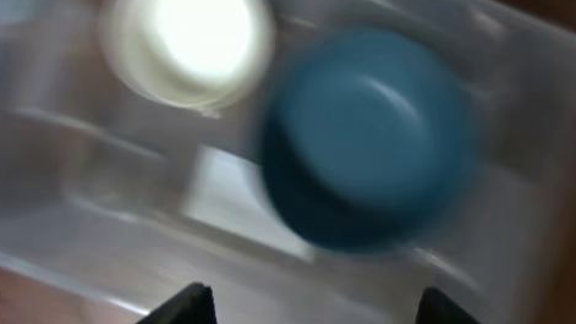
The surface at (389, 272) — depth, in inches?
15.3 inches
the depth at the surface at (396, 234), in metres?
0.311 metres
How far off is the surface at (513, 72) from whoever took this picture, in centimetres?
38.3 centimetres
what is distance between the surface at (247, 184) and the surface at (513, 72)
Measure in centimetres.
28.6 centimetres
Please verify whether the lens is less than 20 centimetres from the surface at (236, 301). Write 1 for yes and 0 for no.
0
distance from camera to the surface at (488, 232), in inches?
15.2 inches
